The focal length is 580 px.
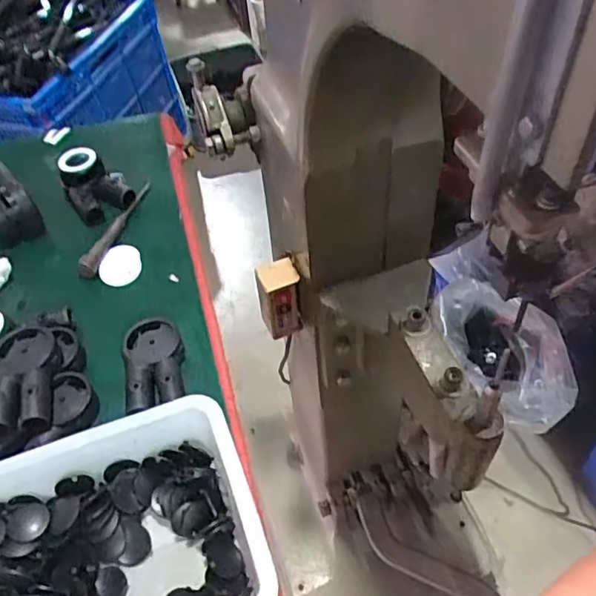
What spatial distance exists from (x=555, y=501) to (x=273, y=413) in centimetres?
67.2

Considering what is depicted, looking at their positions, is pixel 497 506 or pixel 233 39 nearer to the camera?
pixel 497 506

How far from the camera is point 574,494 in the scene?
128.6 centimetres

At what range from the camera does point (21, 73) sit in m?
1.39

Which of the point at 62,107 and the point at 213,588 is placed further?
the point at 62,107

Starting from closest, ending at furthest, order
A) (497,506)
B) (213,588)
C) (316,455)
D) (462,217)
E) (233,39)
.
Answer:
(213,588) → (462,217) → (316,455) → (497,506) → (233,39)

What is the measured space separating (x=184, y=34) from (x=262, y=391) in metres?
1.57

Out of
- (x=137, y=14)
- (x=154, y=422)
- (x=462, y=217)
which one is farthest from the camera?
(x=137, y=14)

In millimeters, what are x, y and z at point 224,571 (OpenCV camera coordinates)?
(-54, 201, 424)

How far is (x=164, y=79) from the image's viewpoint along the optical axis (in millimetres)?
1617

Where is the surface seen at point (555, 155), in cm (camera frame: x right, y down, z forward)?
(11.6, -6.4, 26.0)

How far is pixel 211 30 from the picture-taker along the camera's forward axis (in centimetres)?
222.5

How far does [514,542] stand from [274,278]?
918 mm

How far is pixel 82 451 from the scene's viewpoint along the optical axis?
0.46m

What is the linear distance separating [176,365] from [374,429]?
1.935 feet

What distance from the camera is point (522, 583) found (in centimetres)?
115.9

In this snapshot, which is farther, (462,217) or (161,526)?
(462,217)

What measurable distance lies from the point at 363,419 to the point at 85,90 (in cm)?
105.6

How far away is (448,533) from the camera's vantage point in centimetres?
118.2

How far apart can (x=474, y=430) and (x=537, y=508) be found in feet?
3.07

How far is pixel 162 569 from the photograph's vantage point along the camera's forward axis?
0.44 metres

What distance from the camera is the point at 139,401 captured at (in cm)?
51.1

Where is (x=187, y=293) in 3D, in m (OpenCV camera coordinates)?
(-0.119, -0.005, 0.622)
